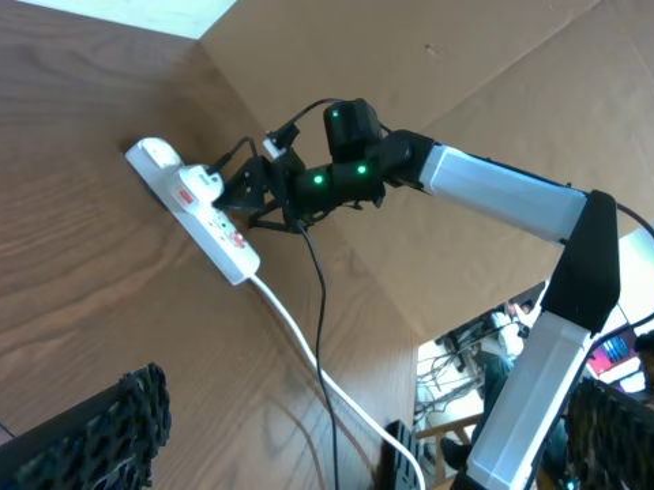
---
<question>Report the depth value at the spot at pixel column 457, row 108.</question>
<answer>Approximately 0.842 m.</answer>
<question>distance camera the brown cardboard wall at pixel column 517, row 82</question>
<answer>Approximately 0.799 m.</answer>
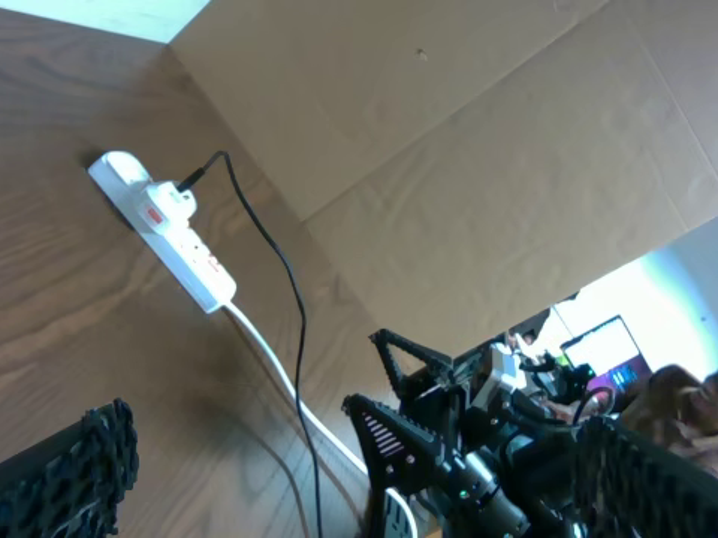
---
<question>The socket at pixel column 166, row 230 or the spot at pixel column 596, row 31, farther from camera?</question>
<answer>The spot at pixel column 596, row 31.</answer>
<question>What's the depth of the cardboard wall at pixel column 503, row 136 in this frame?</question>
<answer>Approximately 0.860 m.</answer>
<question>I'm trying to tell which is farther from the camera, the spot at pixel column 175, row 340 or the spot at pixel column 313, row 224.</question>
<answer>The spot at pixel column 313, row 224.</answer>
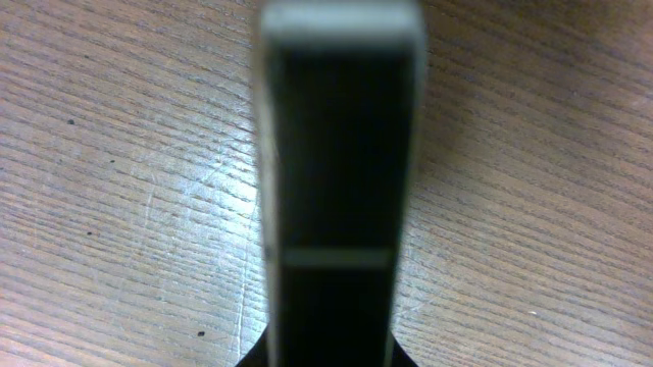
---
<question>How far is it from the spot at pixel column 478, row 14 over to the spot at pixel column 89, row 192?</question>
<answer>Approximately 0.126 m.</answer>
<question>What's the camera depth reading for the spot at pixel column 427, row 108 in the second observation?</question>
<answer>Approximately 0.866 m.</answer>
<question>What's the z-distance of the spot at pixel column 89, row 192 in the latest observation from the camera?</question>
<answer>Approximately 0.107 m.</answer>
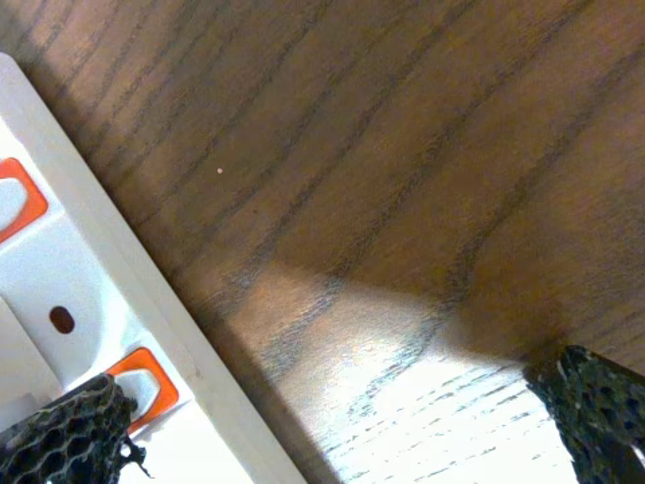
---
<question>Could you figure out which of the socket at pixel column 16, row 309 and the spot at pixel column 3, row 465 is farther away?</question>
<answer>The socket at pixel column 16, row 309.</answer>
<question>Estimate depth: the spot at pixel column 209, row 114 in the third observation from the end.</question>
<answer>Approximately 0.903 m.</answer>
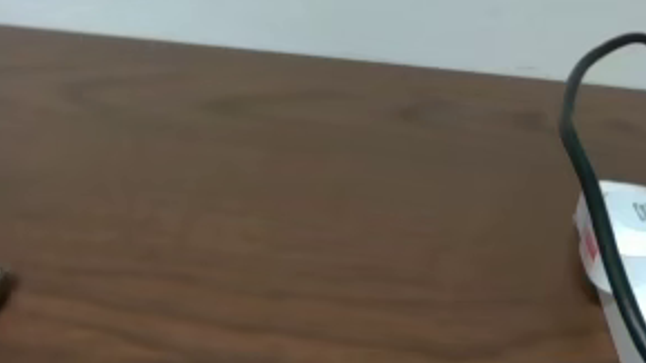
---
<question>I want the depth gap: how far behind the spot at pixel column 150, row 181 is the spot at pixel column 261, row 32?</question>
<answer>Approximately 0.160 m.</answer>
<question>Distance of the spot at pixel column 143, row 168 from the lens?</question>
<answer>Approximately 0.454 m.</answer>
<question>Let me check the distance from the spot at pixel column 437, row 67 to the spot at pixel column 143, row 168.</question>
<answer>Approximately 0.257 m.</answer>
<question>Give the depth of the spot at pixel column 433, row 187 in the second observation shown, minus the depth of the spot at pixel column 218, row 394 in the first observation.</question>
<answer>0.454 m.</answer>
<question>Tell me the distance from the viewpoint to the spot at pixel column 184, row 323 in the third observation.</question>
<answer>Approximately 0.127 m.</answer>
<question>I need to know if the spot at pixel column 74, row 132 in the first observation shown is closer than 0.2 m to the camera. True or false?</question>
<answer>False.</answer>
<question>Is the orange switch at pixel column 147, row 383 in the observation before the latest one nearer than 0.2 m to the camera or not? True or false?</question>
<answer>True.</answer>
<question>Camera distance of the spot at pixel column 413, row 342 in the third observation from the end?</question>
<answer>Approximately 0.125 m.</answer>
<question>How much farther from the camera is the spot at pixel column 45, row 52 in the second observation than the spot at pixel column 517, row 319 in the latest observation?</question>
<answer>0.237 m.</answer>
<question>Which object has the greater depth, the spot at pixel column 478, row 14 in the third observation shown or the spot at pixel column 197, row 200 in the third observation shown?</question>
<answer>The spot at pixel column 197, row 200 in the third observation shown.</answer>
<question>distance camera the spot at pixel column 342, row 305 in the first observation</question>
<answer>Approximately 0.798 m.</answer>
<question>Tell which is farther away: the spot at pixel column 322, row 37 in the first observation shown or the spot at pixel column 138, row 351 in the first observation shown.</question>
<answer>The spot at pixel column 322, row 37 in the first observation shown.</answer>
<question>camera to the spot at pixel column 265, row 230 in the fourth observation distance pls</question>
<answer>Approximately 0.107 m.</answer>
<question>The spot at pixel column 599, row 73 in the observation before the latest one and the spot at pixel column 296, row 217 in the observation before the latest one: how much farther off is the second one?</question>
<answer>Approximately 0.021 m.</answer>
